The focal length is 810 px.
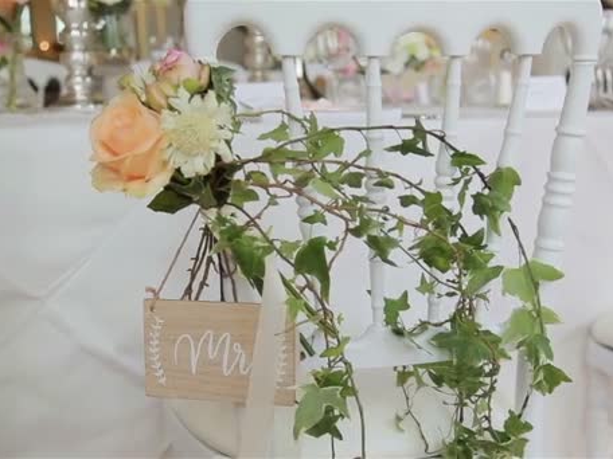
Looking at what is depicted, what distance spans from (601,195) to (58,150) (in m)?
0.69

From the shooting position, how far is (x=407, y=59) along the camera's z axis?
1.75 m

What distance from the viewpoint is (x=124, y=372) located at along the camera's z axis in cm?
100

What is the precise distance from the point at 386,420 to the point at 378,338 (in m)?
0.09

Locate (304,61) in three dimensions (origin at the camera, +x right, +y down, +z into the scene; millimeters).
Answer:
(-5, -402, 1943)

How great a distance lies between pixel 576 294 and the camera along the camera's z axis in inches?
43.6

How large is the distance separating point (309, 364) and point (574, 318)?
0.55m

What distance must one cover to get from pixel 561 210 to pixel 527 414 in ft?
0.69

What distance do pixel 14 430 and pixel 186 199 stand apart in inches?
21.0

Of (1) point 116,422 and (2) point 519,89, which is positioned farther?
(1) point 116,422

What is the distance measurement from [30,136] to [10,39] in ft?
2.06

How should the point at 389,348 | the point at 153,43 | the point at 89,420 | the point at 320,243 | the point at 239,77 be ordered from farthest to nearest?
the point at 153,43 → the point at 239,77 → the point at 89,420 → the point at 389,348 → the point at 320,243

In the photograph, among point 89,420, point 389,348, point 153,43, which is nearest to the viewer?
point 389,348

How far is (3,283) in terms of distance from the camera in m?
0.94

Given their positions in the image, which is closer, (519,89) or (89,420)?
(519,89)

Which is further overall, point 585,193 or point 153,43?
point 153,43

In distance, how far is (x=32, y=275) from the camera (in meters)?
0.94

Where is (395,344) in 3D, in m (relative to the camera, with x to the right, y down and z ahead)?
(0.08, 0.10, 0.74)

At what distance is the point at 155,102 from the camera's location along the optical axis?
1.88ft

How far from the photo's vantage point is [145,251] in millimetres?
962

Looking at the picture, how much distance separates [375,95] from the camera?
71 cm

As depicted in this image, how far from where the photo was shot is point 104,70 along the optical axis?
1663mm

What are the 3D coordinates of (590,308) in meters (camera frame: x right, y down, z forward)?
(0.40, 0.11, 1.12)
